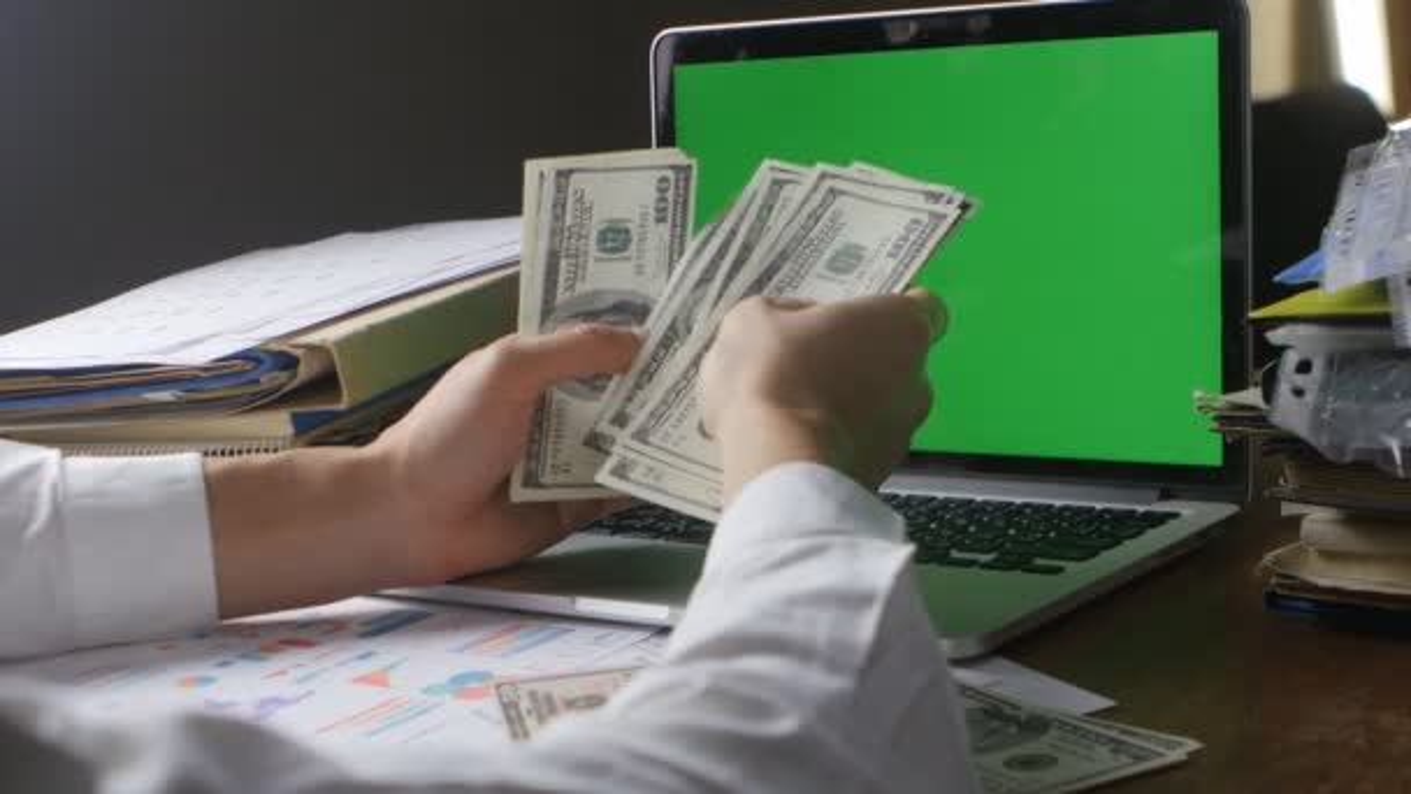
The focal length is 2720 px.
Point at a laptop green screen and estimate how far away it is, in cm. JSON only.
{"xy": [1036, 233], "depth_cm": 121.5}
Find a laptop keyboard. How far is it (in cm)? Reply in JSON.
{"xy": [950, 532], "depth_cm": 113.4}
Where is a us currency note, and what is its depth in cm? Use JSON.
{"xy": [804, 268], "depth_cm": 107.4}
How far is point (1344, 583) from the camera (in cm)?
99.0
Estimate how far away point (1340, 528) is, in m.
0.996
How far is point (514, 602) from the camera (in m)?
1.074
